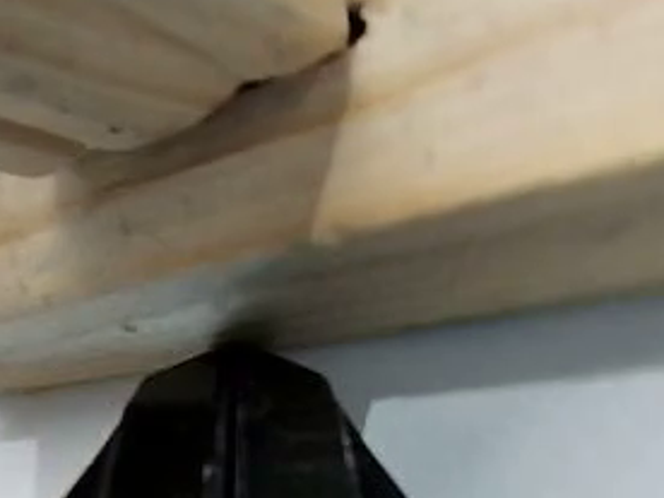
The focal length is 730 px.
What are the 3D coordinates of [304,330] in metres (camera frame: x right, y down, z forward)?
(-0.003, 0.009, 0.083)

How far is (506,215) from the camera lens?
6.6 cm

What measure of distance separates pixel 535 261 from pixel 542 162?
13 mm

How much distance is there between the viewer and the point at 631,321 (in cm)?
7.8

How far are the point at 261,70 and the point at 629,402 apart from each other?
0.049 metres

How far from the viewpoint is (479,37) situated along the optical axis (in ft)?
0.219

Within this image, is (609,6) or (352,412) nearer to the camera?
(609,6)

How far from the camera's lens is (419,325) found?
83 mm

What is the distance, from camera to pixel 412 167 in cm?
6.7

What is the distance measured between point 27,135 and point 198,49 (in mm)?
21

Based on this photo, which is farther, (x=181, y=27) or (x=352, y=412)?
(x=352, y=412)

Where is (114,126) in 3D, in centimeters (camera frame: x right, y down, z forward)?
(-2.2, -1.3, 7.3)

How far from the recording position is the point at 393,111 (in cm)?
6.9

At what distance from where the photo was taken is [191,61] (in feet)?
0.216

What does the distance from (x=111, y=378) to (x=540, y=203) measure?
71mm

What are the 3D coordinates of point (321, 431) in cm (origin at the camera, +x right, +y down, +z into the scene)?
(-0.1, 1.7, 6.7)

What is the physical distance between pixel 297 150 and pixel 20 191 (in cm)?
4.4

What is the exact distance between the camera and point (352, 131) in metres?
0.070

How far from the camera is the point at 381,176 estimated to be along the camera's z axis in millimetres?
68
